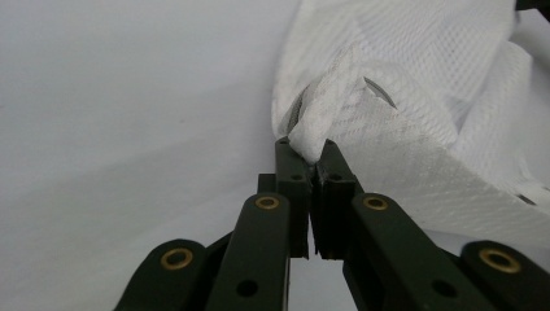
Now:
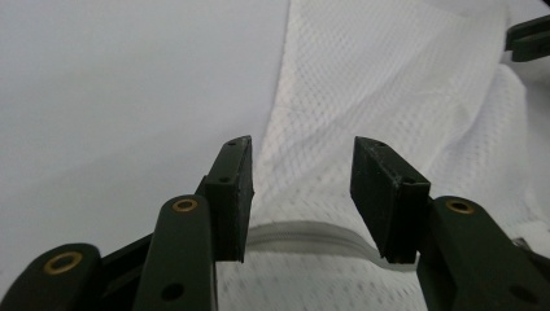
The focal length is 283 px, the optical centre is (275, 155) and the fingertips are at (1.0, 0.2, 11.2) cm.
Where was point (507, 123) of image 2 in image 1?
[515, 83]
